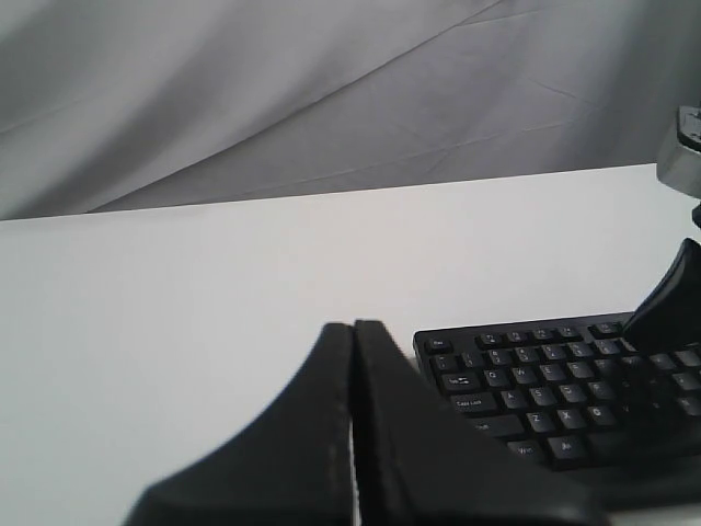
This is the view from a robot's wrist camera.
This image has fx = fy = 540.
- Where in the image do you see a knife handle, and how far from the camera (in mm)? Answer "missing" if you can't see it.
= missing
